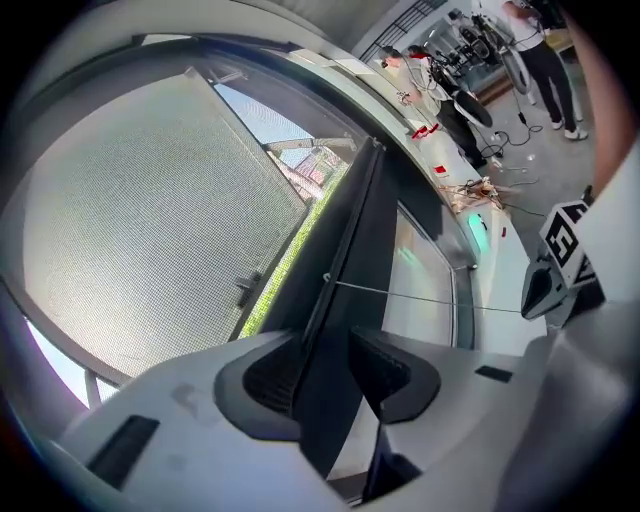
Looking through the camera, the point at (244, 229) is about 44 cm away.
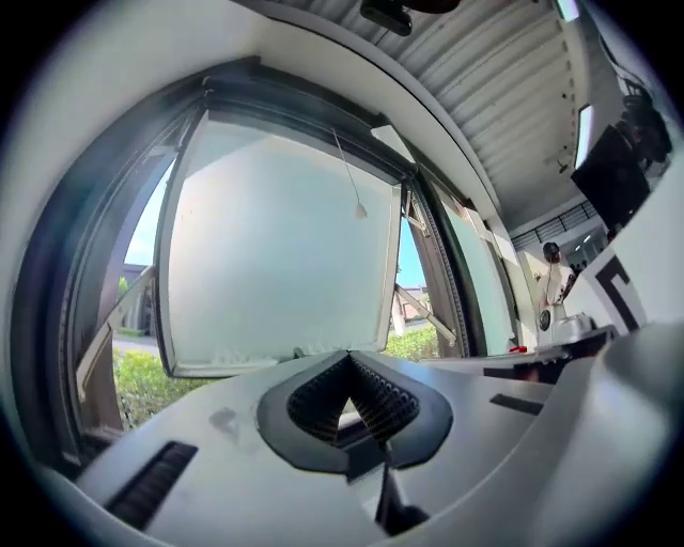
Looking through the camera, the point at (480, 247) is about 150 cm away.
